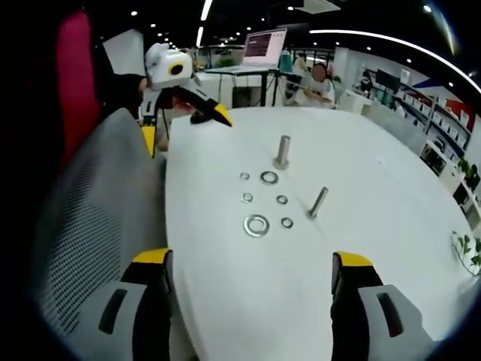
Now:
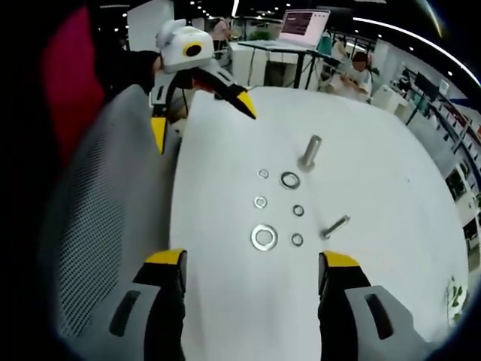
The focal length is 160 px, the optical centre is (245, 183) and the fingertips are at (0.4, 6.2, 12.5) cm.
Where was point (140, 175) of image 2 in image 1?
[134, 186]
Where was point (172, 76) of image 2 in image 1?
[158, 93]
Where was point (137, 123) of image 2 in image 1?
[126, 142]
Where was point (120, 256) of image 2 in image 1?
[117, 255]
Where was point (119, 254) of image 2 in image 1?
[116, 253]
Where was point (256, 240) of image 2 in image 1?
[249, 228]
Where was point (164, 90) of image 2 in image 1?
[152, 105]
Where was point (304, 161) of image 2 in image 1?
[279, 160]
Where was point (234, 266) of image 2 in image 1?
[233, 254]
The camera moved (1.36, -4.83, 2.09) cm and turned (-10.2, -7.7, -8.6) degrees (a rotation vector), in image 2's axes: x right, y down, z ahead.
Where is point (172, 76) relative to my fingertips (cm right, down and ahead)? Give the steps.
In image 1: (158, 93)
Lens distortion: large, but it has little effect on this depth
With the camera's turn undone = (158, 93) rotated by (10.2, 7.7, 8.6) degrees = (192, 46)
Shift in y = 46 - 76 = -30 px
Pixels from centre = 46 - 183 = -137 px
Depth = (focal length * move down - pixels from centre * move ahead) / shift = (160 * (-4.83) - (-137) * 2.09) / (-30) = (-772.8 - (-286.33)) / (-30) = -486.47 / (-30) = 16.2 cm
Right of the camera: about -9.9 cm
Down from the camera: about -14.5 cm
From the fingertips = (right, down, depth) - fingertips = (-9.9, -14.5, 16.2) - (0.4, 6.2, 12.5) = (-10.3, -20.7, 3.7) cm
Between the fingers? no
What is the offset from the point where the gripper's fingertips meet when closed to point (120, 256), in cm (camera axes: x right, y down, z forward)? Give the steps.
In image 1: (117, 255)
Lens distortion: too large to triangulate
Depth by eye: about 13.1 cm
Right of the camera: about -14.9 cm
Down from the camera: about 8.7 cm
From the fingertips = (right, down, depth) - fingertips = (-14.9, 8.7, 13.1) - (0.4, 6.2, 12.5) = (-15.3, 2.5, 0.6) cm
Between the fingers? no
